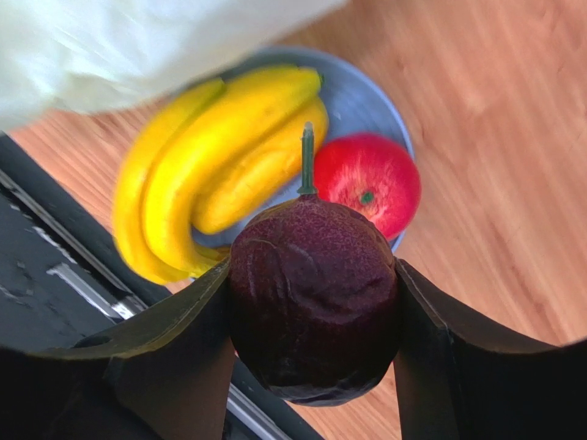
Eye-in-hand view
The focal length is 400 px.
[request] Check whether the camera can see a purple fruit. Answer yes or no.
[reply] yes
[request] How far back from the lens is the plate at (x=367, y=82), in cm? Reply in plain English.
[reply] The plate at (x=367, y=82) sits about 26.6 cm away.
